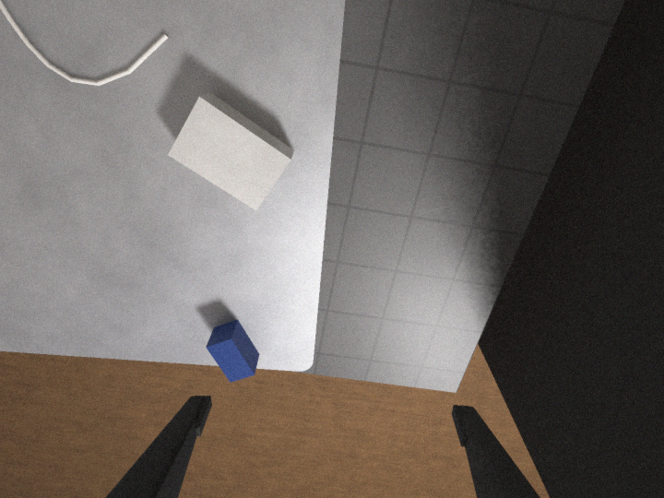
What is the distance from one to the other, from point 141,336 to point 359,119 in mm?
312

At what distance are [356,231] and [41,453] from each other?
2164 mm

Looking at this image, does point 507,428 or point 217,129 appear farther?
point 507,428

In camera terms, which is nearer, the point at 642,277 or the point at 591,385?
the point at 642,277

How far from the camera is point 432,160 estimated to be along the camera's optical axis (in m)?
0.35

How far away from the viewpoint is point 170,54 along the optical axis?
0.31 meters

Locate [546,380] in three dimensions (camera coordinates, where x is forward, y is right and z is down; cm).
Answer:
(41.9, 21.8, 13.4)

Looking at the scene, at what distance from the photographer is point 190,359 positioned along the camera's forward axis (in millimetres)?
446

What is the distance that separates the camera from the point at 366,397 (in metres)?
1.66

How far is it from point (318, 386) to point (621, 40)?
149.0 centimetres

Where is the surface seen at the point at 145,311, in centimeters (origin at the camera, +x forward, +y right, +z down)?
(41.7, -18.9, 6.3)

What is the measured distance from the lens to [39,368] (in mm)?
1595

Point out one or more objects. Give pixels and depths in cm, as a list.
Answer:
- block (231, 150): 31.3 cm

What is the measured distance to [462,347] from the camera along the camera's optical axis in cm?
44.1

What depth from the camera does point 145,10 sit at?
0.967ft

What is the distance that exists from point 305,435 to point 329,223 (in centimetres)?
162.6

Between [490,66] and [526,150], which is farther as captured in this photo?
[526,150]

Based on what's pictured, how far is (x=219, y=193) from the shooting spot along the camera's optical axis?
1.176 feet
